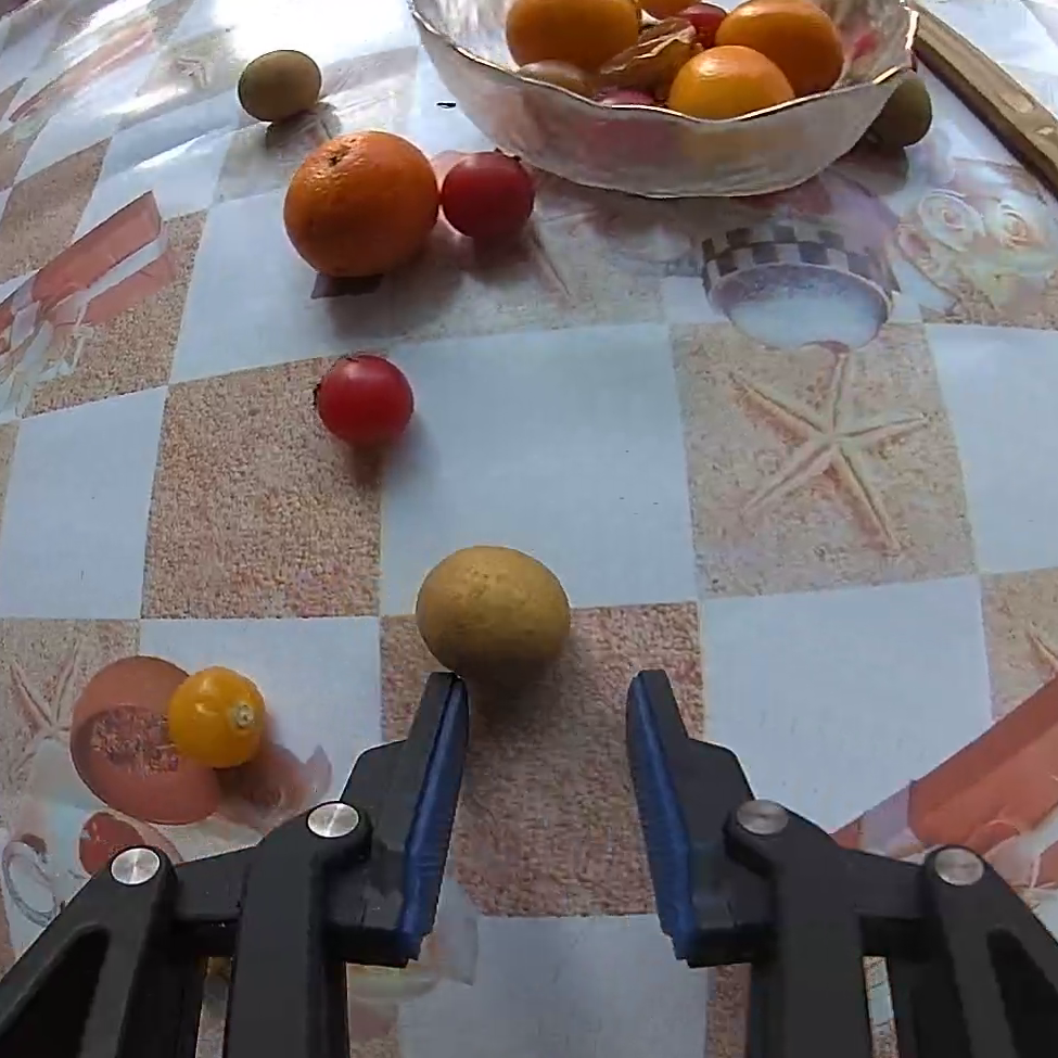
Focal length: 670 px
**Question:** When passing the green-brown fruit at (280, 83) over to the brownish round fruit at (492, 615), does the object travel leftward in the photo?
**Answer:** no

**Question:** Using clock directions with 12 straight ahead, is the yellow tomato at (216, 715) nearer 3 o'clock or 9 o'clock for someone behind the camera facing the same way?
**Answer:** 9 o'clock

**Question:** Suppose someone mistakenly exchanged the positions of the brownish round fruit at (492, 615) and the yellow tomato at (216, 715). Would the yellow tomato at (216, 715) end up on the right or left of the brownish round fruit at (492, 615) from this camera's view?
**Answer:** right

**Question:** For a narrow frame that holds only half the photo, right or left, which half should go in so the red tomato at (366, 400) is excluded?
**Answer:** right

